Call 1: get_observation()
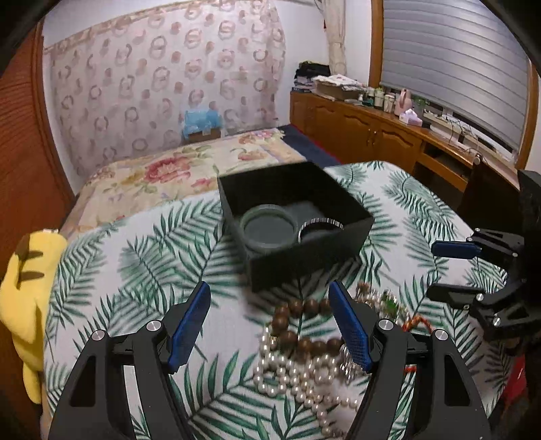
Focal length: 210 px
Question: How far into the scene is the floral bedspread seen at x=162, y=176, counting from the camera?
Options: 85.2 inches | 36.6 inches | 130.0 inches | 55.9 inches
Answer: 36.6 inches

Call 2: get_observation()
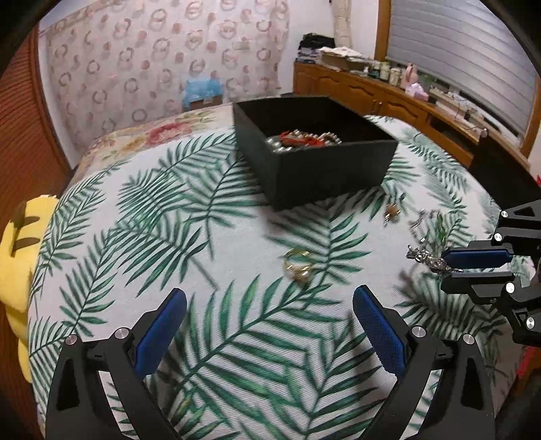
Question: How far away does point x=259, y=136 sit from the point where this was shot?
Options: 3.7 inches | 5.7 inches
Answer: 5.7 inches

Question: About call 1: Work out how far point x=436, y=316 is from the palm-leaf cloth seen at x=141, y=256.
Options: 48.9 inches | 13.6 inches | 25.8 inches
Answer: 13.6 inches

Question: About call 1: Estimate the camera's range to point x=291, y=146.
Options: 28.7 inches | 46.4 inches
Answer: 46.4 inches

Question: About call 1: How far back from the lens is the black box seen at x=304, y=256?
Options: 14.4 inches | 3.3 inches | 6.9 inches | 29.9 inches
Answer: 6.9 inches

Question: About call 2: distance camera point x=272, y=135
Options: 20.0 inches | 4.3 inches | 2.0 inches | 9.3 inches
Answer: 9.3 inches

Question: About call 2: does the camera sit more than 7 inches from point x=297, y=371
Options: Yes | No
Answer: No

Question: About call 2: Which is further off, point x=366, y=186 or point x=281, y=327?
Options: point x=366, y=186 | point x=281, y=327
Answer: point x=366, y=186

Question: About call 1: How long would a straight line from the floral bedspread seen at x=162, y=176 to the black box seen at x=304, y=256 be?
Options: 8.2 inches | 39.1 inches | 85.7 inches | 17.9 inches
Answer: 39.1 inches

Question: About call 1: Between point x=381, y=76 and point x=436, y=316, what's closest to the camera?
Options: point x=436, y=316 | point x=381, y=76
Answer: point x=436, y=316

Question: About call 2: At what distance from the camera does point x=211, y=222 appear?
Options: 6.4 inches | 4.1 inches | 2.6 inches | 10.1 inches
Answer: 6.4 inches

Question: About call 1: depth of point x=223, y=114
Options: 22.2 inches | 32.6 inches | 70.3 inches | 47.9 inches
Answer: 70.3 inches

